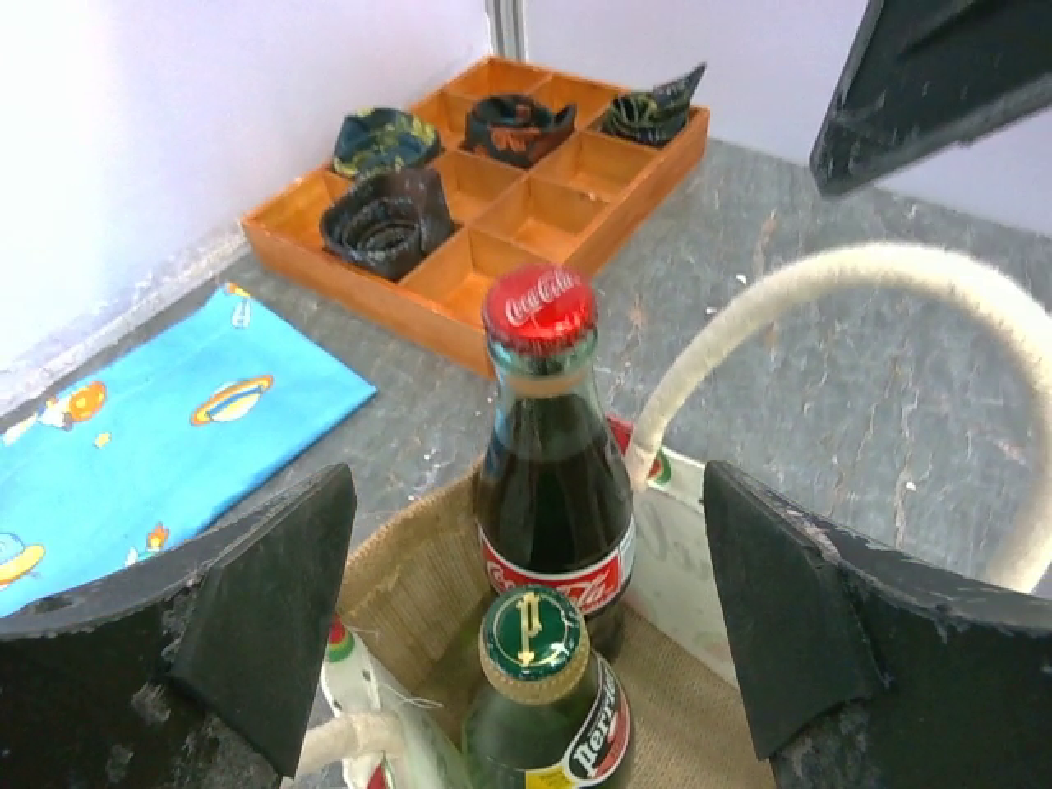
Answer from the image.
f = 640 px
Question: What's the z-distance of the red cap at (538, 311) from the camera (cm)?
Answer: 15

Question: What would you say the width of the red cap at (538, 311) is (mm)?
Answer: 26

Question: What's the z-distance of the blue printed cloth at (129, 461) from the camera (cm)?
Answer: 42

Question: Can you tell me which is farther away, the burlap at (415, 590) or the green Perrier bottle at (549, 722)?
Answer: burlap

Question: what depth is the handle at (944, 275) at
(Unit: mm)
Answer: 131

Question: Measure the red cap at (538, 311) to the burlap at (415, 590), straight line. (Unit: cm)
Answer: 15

